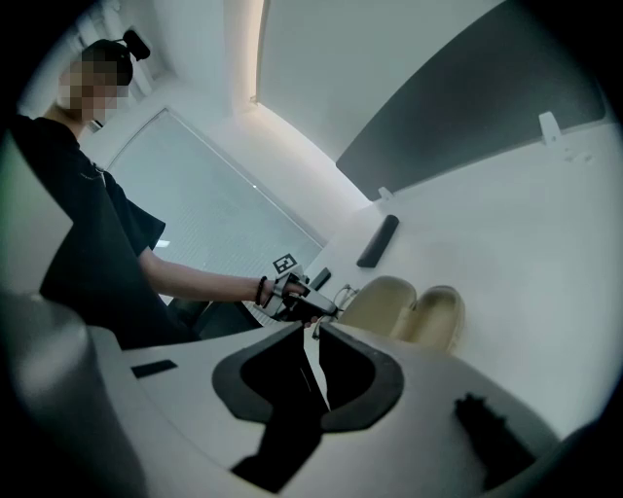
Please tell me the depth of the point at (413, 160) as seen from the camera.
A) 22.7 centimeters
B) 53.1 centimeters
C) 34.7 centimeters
C
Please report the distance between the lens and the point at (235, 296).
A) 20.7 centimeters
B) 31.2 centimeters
B
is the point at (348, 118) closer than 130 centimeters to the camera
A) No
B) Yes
B
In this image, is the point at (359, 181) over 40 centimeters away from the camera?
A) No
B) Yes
B
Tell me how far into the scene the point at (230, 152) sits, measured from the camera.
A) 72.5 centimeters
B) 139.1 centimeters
A
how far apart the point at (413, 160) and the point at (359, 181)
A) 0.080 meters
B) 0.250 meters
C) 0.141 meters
B
